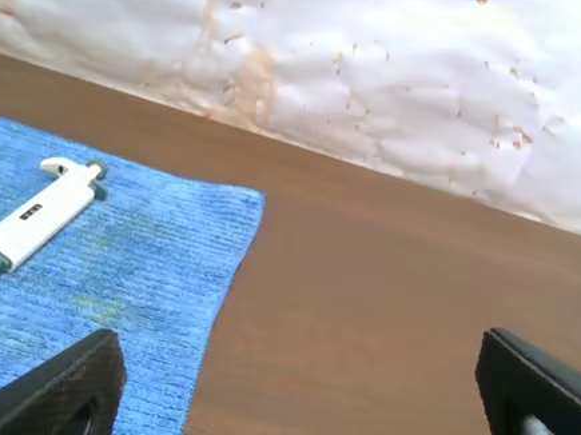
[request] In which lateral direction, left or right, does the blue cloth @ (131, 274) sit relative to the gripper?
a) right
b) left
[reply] b
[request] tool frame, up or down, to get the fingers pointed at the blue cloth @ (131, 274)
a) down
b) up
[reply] a
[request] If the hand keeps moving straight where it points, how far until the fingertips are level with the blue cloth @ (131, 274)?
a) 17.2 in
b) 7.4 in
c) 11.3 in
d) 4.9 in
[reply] b
